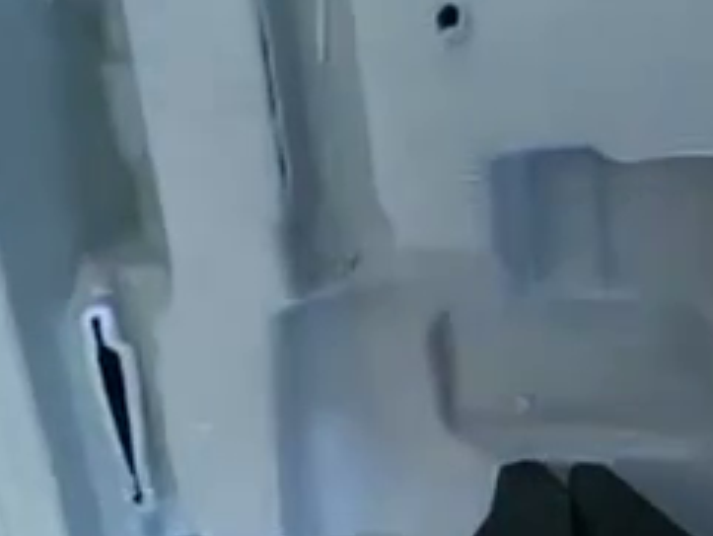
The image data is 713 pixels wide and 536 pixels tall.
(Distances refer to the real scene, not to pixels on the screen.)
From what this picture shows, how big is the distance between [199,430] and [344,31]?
0.048 m

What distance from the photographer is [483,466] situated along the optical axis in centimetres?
10.4

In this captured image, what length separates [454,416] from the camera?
10.4 centimetres

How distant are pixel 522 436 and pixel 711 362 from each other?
22 millimetres

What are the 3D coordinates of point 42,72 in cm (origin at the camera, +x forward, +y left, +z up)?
(11.4, 3.4, 2.1)

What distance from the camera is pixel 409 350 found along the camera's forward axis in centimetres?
10.4

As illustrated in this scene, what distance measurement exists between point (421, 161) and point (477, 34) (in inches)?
0.53

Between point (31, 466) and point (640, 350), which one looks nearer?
point (640, 350)

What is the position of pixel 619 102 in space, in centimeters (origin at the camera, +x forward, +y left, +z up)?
(8.8, -2.4, 1.5)

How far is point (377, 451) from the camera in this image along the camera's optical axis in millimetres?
108

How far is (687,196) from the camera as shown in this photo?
9.0 centimetres

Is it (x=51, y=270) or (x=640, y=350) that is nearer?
(x=640, y=350)

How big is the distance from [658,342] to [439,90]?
1.30 inches

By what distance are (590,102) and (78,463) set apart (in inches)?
2.91

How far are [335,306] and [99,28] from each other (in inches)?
1.61

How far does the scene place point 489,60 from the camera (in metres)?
0.093

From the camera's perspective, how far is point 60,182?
4.57 inches

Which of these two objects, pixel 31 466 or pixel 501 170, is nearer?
pixel 501 170

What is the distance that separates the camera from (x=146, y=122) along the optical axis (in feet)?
0.352

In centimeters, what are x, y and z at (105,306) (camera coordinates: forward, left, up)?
(11.9, 2.9, -0.5)

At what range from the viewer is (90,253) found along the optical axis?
118mm
